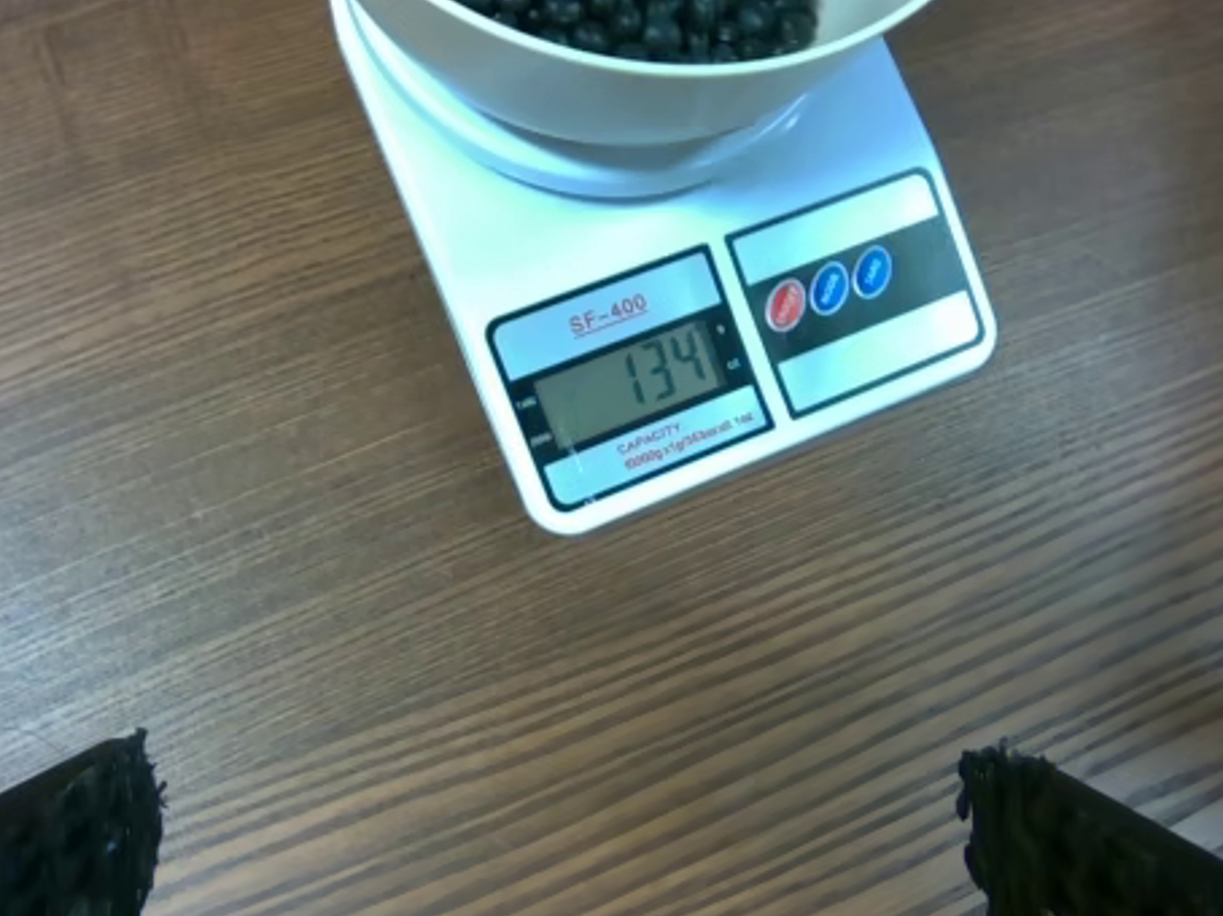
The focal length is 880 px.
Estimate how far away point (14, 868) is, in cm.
7.2
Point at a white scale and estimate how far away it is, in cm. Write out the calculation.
Pixel: (693, 324)
Edge pixels: (434, 275), (902, 89)
Size in the image = √((902 - 434)² + (275 - 89)²) = 504 px
Real size ≈ 14.9 cm
Depth = focal length · real size / size in the image = 880 · 14.9 / 504 = 26.0 cm
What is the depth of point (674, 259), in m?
0.243
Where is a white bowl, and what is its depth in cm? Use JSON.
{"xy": [577, 95], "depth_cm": 17.3}
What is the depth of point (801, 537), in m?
0.263
